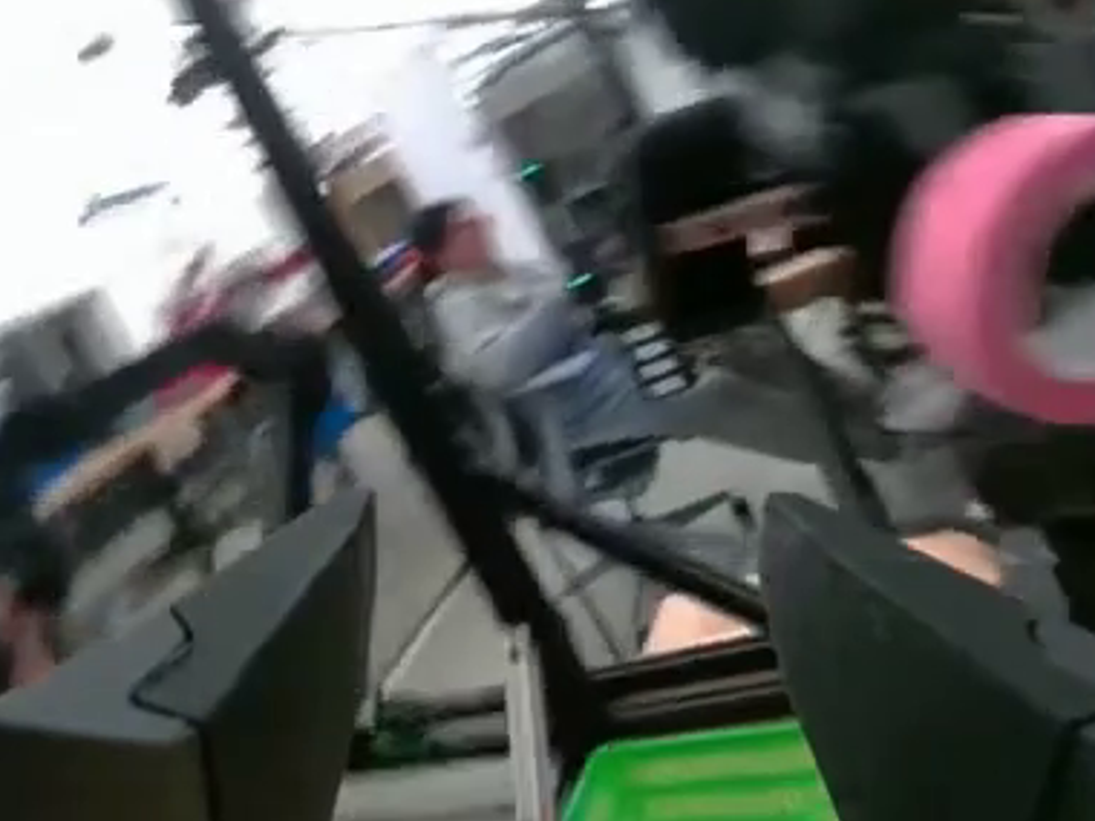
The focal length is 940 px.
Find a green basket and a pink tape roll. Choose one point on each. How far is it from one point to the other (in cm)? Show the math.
Green basket: pixel (701, 819), depth ≈ 52.7 cm
Pink tape roll: pixel (1090, 367), depth ≈ 18.8 cm
Gap across the image ≈ 25.4 cm
Depth gap = 52.7 − 18.8 = 33.9 cm
Straight-line distance = √(gap across the image² + depth gap²) = √(25.4² + 33.9²) = 42.4 cm
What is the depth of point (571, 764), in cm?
66.0
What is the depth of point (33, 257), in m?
3.167
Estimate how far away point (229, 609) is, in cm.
7.3
